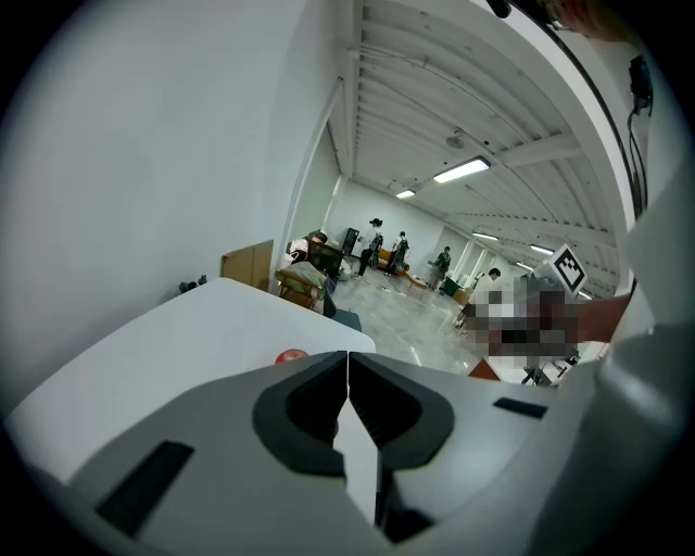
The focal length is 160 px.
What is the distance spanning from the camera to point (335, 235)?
500.5cm

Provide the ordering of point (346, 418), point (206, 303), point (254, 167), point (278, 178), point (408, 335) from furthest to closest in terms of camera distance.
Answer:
point (408, 335)
point (278, 178)
point (254, 167)
point (206, 303)
point (346, 418)

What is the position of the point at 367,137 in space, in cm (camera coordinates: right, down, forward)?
(33.4, -247.4, 240.2)

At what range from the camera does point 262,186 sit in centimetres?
84.2

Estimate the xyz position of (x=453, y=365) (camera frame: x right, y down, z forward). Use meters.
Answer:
(1.619, 1.405, 2.089)

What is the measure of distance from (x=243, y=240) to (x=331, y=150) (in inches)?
107.87

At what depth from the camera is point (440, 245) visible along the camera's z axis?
4713mm

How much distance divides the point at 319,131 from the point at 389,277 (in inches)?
179.89

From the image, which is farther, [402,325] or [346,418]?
[402,325]

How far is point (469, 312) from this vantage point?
10.766 ft

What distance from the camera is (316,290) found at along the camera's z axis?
131.1cm

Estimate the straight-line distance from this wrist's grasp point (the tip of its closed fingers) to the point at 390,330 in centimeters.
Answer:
258.3

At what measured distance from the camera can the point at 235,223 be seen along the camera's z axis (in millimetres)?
728

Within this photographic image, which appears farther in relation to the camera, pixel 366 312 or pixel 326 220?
pixel 326 220

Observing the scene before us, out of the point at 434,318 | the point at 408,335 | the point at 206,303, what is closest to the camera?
the point at 206,303

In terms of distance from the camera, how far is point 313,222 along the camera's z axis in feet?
11.29

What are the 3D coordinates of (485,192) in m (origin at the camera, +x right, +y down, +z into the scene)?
(2.591, -1.563, 2.352)

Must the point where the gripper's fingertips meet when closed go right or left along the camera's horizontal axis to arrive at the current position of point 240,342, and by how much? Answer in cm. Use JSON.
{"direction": "left", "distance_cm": 26.2}

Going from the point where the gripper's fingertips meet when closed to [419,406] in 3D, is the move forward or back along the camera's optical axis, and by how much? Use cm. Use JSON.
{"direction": "back", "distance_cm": 6.0}

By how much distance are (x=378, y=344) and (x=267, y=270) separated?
1638mm

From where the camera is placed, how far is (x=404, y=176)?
3.58 metres

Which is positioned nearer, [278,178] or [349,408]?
[349,408]

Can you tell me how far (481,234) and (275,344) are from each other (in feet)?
19.48

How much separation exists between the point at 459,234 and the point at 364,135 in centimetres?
406.3

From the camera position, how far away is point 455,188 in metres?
2.90

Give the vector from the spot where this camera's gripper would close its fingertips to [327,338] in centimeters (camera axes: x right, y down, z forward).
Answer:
(-7.0, 13.0, 34.2)

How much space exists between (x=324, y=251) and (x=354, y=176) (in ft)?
11.94
